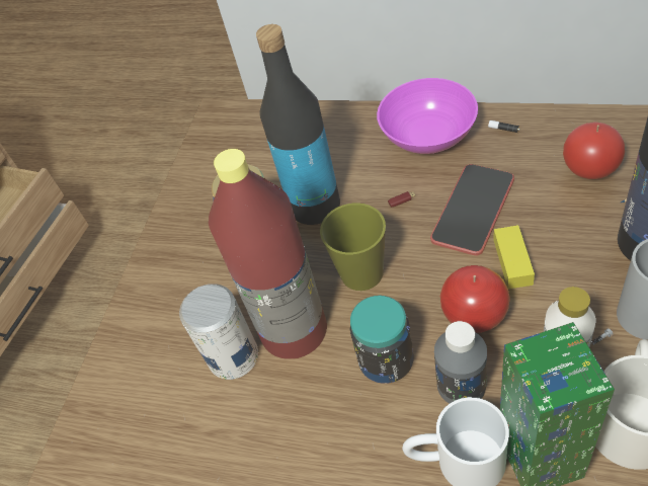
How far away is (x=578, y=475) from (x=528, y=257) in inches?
10.72

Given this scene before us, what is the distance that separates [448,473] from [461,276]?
0.729 ft

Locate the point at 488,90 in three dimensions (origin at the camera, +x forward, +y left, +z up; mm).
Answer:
(1327, -304, 281)

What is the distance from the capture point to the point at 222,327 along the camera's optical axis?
79.7cm

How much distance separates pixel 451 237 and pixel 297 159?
0.230m

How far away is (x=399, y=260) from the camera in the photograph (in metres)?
0.956

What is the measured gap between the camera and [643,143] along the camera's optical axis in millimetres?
779

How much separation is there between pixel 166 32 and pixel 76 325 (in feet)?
4.124

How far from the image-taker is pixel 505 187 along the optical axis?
992 millimetres

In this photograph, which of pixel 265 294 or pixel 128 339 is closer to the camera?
pixel 265 294

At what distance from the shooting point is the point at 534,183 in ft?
3.278

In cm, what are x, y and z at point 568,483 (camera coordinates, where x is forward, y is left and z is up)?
(74.8, -25.4, -25.0)

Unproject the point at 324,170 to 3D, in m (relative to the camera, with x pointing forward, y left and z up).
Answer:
(0.952, -0.001, 0.096)

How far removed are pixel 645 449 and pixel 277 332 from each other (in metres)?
0.404

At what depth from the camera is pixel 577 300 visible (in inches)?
29.01

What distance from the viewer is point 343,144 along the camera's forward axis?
43.65 inches

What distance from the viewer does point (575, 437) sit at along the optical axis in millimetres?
650

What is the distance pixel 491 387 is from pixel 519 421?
0.533ft

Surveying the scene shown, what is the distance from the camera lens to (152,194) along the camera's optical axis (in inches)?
83.59
